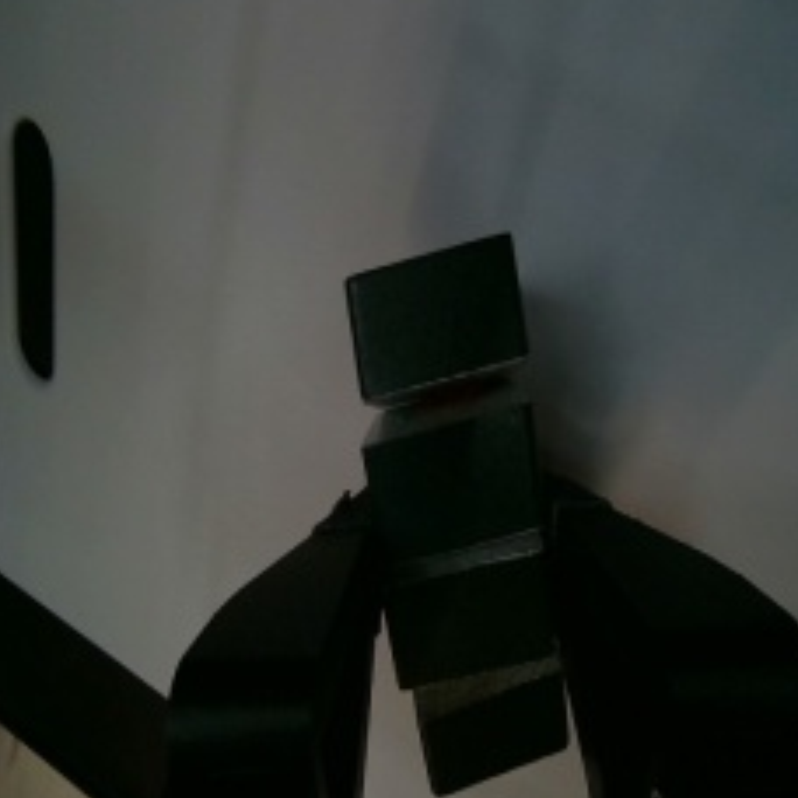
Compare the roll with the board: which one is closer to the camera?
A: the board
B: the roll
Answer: B
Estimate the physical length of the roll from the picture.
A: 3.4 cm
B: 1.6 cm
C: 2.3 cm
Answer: A
